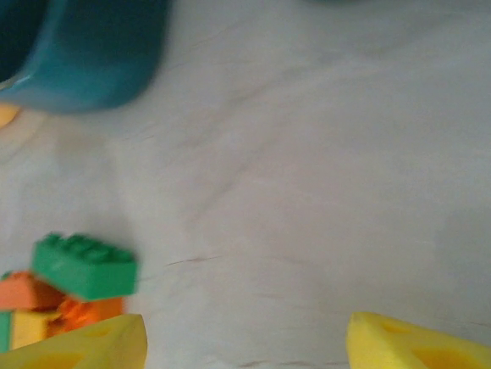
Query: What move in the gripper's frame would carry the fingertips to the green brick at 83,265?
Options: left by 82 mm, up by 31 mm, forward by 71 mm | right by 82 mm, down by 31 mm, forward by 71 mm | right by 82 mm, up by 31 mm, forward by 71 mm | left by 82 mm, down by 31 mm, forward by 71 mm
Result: left by 82 mm, down by 31 mm, forward by 71 mm
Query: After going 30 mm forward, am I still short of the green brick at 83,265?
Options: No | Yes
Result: Yes
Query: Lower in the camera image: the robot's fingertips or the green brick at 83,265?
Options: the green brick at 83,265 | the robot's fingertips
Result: the robot's fingertips
